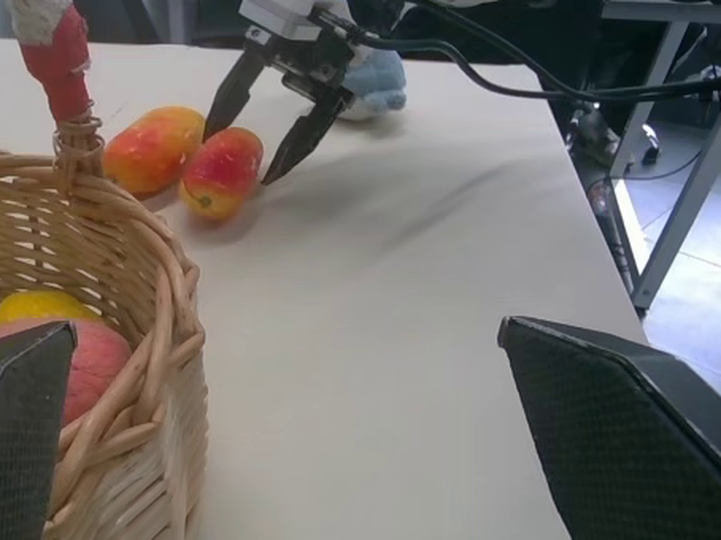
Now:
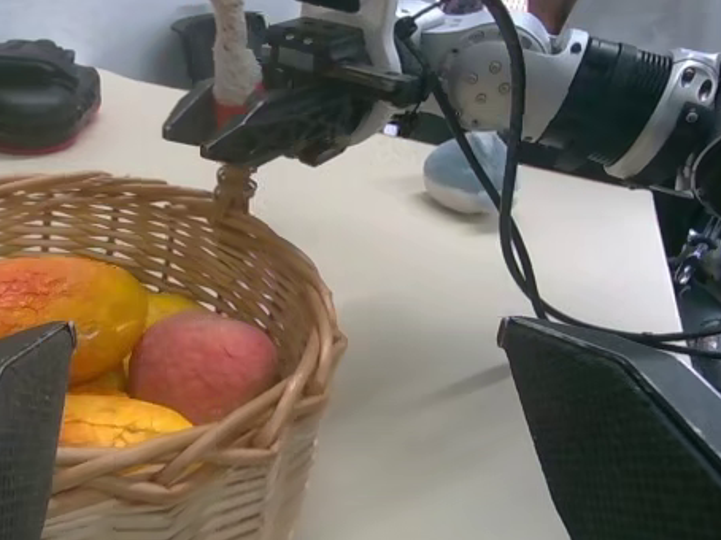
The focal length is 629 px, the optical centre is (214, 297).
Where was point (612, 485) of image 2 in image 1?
on the gripper
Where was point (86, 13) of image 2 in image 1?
out of view
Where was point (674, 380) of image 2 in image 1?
on the gripper
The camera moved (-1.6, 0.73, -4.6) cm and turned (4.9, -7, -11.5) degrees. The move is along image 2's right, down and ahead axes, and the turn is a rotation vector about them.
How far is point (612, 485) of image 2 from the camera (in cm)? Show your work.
Match in image 1: it moves with the camera, so can't triangulate
Depth by eye ~ 7.2 cm
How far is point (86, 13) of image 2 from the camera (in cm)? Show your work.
Match in image 1: out of view, so can't triangulate
Depth by eye ~ 90.9 cm
